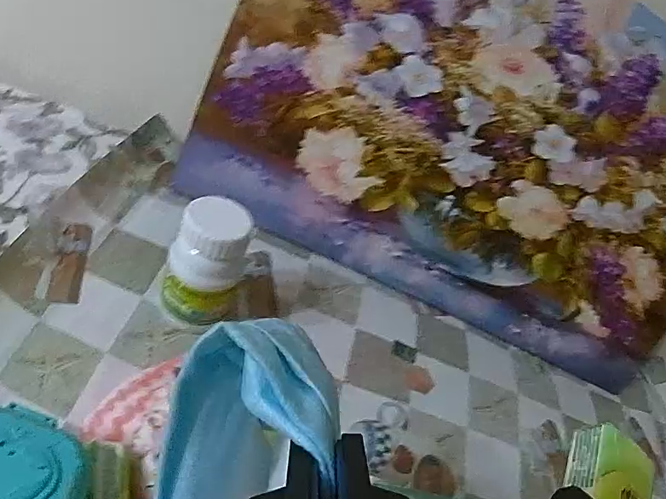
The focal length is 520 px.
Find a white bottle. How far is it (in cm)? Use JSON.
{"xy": [209, 247], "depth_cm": 35.6}
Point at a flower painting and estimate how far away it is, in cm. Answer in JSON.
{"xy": [431, 100], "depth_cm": 45.7}
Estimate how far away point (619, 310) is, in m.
0.535
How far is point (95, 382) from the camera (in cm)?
35.6
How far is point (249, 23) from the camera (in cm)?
43.9
